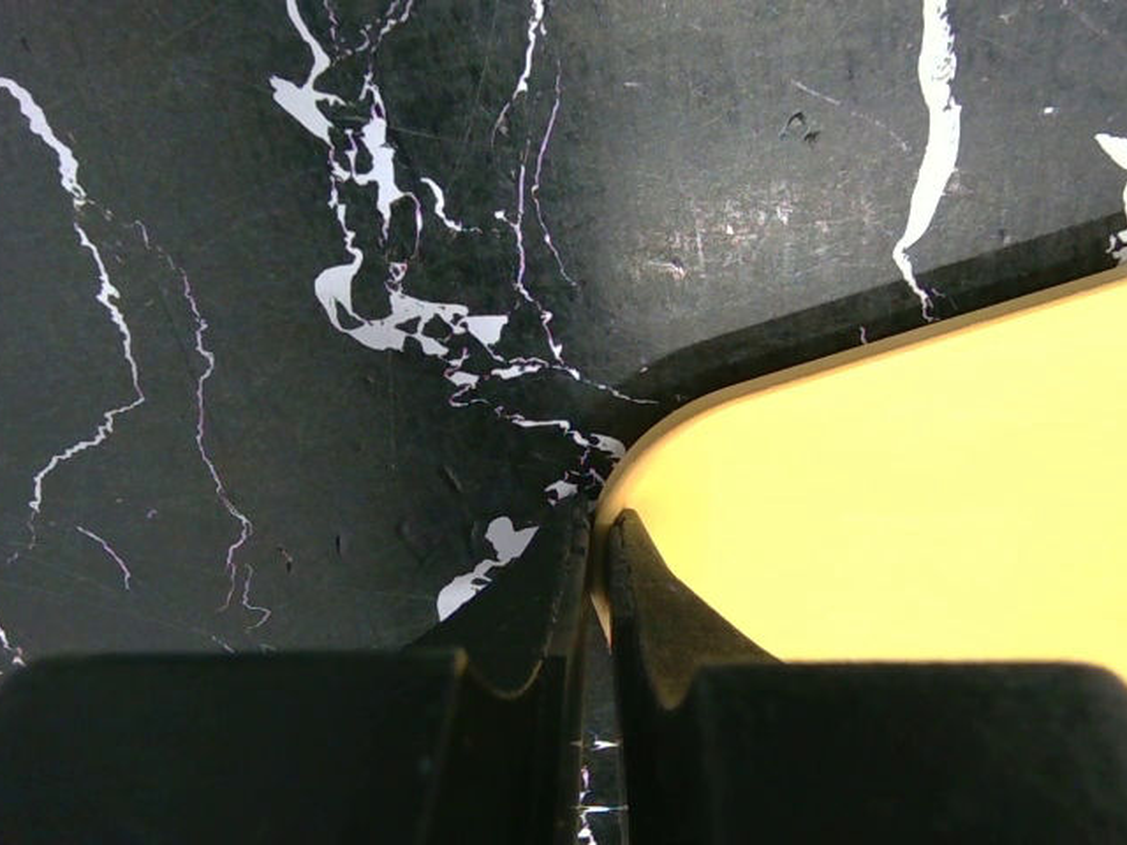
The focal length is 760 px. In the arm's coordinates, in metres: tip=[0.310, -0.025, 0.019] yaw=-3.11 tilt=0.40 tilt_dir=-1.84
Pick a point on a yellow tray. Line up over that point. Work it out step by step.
Yellow tray: at (1036, 483)
Spot straight below the gripper: (596, 514)
Error right in the image ≈ 0.093 m
Error up in the image ≈ 0.001 m
Image right, in the arm's axes = (cos(yaw), sin(yaw)) = (cos(-3.11), sin(-3.11)) = (-1.000, -0.032)
Image up, in the arm's axes = (-sin(yaw), cos(yaw)) = (0.032, -1.000)
Move = error right × image right + error up × image up = 0.093 × (-1.000, -0.032) + 0.001 × (0.032, -1.000) = (-0.093, -0.004) m
New position = tip + move = (0.310, -0.025) + (-0.093, -0.004) = (0.217, -0.029) m
Length of the move = √((-0.093)² + (-0.004)²) = 0.093 m
Lined up already (within 0.02 m)? 0.093 ≥ 0.02, so no
